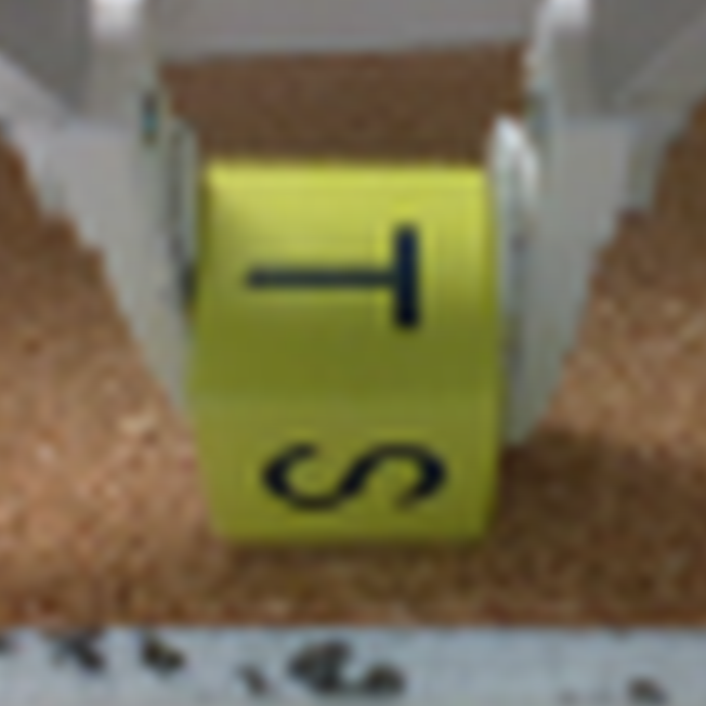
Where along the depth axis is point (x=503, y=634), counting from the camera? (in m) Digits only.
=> 0.169
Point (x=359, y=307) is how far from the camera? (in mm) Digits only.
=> 167
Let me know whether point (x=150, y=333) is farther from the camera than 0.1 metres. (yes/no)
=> Yes
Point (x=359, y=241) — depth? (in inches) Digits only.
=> 6.7
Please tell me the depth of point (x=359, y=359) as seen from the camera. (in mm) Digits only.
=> 165
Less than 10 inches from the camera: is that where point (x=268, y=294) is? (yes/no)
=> Yes
